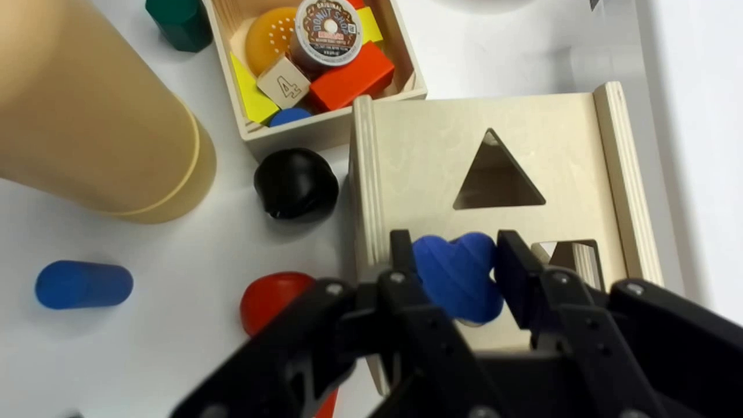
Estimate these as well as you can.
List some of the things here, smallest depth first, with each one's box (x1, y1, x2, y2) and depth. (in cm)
- beige cylindrical container: [0, 0, 216, 223], 17.9 cm
- wooden shape sorter box: [349, 82, 663, 351], 22.3 cm
- red plastic object: [240, 272, 315, 337], 28.4 cm
- black round object: [254, 148, 339, 219], 29.2 cm
- coffee pod: [290, 0, 363, 74], 30.2 cm
- red plastic object: [310, 42, 395, 111], 31.7 cm
- wooden number cube: [257, 55, 311, 109], 31.7 cm
- yellow wooden block: [230, 52, 279, 124], 31.9 cm
- yellow wooden block: [356, 6, 383, 44], 33.9 cm
- small wooden tray: [204, 0, 427, 161], 34.5 cm

